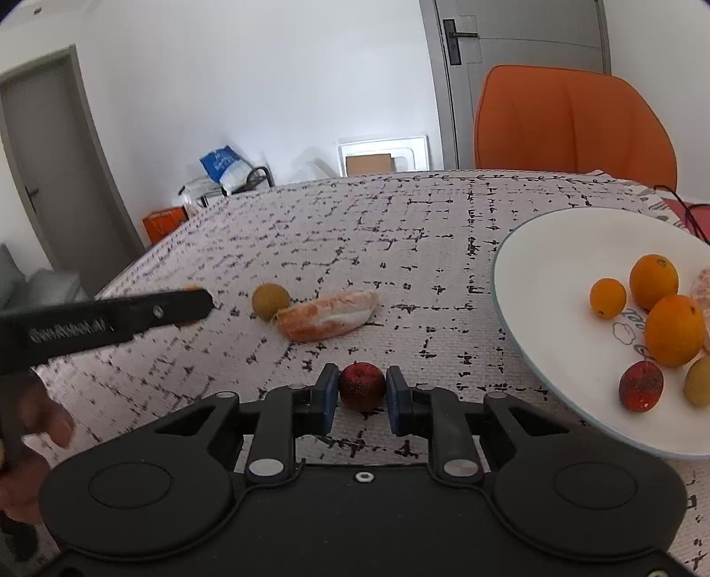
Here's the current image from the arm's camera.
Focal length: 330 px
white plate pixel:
(x=533, y=266)
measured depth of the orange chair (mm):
524
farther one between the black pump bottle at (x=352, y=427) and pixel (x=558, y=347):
no black pump bottle in view
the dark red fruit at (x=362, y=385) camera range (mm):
126
